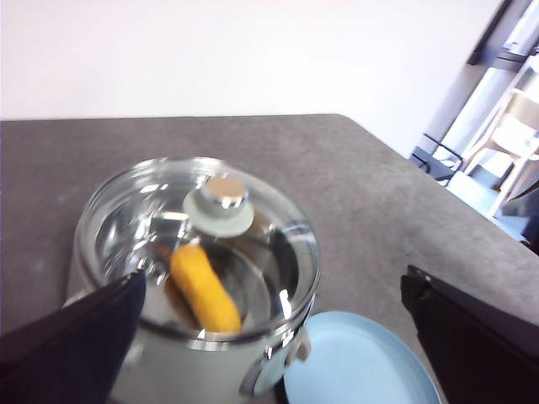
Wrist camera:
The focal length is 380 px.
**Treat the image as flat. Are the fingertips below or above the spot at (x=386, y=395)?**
above

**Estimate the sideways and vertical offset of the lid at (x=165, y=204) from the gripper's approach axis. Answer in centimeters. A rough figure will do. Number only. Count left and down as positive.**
13, 8

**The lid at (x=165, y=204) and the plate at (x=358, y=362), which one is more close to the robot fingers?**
lid

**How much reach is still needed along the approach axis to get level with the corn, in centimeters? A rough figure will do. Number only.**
25

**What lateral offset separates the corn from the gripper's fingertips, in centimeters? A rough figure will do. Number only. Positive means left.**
9

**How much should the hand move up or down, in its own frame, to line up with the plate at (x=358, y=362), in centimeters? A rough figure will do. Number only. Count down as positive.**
29

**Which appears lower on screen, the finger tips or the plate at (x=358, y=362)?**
the plate at (x=358, y=362)

